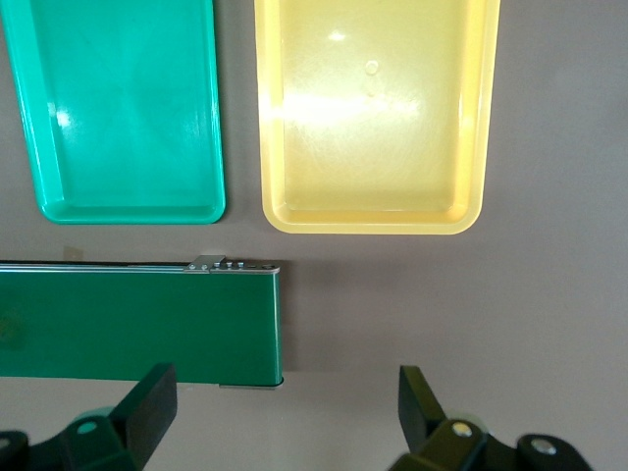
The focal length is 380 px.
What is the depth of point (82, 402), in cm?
59.2
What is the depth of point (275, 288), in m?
0.46
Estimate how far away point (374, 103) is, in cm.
45.7
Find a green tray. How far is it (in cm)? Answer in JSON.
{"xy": [116, 80], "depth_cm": 47.3}
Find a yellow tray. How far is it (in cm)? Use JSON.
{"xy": [376, 87], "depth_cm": 45.2}
